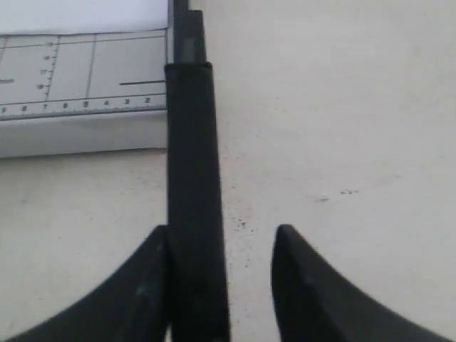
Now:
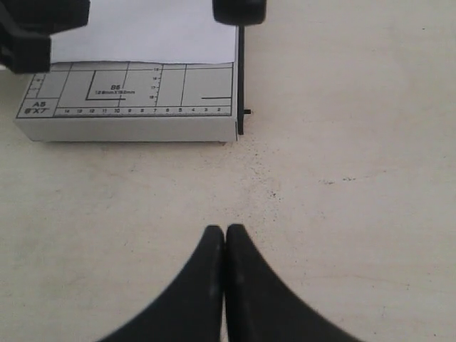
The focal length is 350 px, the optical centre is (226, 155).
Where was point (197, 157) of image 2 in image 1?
[124, 174]
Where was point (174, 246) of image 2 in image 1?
hidden
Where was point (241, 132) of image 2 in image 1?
hidden
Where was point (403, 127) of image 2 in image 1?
[413, 110]
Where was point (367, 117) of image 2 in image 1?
[362, 98]
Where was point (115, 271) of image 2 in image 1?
out of view
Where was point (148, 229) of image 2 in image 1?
[46, 300]
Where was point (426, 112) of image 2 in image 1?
[439, 87]
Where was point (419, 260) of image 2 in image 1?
out of view
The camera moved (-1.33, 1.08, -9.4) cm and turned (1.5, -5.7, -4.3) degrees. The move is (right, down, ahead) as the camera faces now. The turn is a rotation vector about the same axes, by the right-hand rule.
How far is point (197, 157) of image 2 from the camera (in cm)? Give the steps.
Match in image 1: (124, 174)
Lens distortion: small
Without the rotation = (124, 174) rotated by (-1.5, 5.7, 4.3) degrees = (159, 176)
Parallax in x = 159 - 197 = -38 px
Pixels from centre = 159 - 226 = -67 px
Depth = (focal length * move right - pixels from centre * move ahead) / parallax = (350 * (-1.33) - (-67) * (-9.4)) / (-38) = (-465.5 - 629.8) / (-38) = -1095.3 / (-38) = 28.8 cm
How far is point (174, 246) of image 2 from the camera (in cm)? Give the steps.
Match in image 1: hidden, so can't triangulate
Estimated depth: about 25.6 cm
